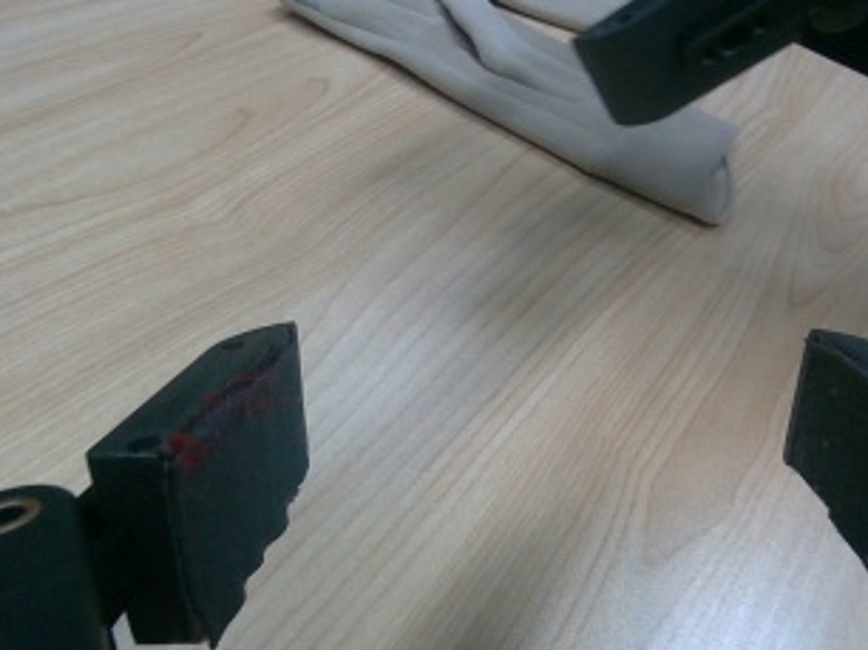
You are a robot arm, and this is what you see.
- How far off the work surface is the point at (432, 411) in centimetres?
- 0.0 centimetres
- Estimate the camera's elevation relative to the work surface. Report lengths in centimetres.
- 15.7 centimetres
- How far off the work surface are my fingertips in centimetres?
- 6.6 centimetres
